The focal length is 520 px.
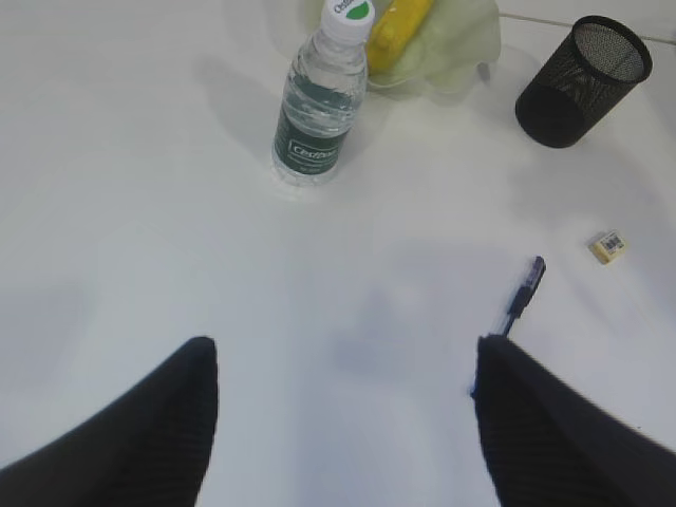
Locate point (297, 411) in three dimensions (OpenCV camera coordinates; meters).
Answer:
(-0.030, 0.128, 0.380)

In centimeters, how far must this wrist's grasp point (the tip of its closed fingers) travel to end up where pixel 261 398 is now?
27.7

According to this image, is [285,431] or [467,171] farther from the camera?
[467,171]

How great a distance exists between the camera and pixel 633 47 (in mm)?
503

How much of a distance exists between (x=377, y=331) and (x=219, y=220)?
0.519 feet

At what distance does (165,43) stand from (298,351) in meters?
0.313

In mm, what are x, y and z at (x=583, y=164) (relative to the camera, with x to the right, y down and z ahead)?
(258, -76, 550)

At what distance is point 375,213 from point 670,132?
38.7 centimetres

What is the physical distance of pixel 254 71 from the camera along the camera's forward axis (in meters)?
0.500

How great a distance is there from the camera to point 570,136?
1.757 ft

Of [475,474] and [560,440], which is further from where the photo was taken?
[475,474]

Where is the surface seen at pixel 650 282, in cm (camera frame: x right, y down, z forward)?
(29.9, 4.4, 50.4)

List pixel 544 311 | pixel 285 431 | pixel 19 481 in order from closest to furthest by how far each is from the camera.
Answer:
1. pixel 19 481
2. pixel 285 431
3. pixel 544 311

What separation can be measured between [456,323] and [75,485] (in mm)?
398

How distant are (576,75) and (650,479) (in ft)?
1.591

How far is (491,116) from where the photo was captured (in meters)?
0.548

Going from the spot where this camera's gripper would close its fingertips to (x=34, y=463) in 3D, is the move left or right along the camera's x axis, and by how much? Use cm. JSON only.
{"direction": "left", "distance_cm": 4.4}

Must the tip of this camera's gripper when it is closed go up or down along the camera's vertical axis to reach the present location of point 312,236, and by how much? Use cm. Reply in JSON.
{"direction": "up", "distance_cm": 3.2}

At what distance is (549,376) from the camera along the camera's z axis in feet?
0.318

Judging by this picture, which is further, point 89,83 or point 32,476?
point 89,83

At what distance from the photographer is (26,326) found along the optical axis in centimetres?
36.3

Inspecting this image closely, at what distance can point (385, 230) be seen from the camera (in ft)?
1.508

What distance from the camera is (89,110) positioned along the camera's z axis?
443 mm

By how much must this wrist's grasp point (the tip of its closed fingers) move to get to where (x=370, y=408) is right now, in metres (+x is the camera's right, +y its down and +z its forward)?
(0.022, 0.098, 0.272)

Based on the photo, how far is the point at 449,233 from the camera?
1.557 ft

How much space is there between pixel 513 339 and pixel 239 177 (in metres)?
0.273

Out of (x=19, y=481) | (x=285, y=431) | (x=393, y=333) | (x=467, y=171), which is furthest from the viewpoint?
(x=467, y=171)
